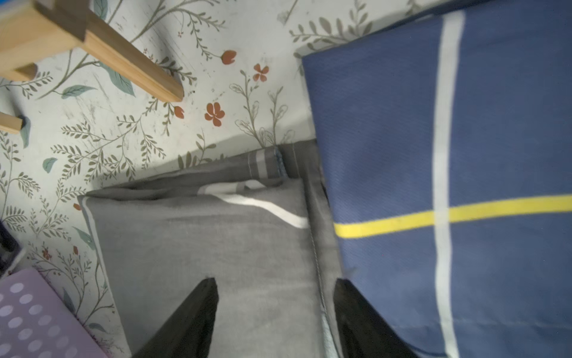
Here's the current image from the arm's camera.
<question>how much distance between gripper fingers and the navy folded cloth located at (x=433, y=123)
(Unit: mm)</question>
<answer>118 mm</answer>
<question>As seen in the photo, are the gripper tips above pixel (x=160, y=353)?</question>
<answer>yes</answer>
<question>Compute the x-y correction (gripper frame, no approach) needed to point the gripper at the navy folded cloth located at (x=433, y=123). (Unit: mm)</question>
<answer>right: 86 mm; up: 62 mm</answer>
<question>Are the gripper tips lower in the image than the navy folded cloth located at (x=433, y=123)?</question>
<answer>yes</answer>
